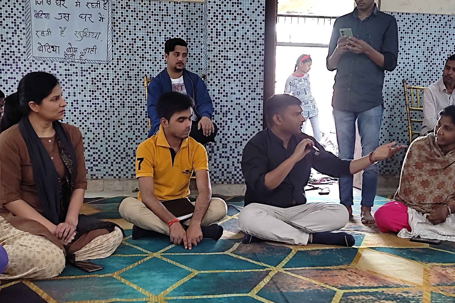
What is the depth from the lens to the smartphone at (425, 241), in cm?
242.9
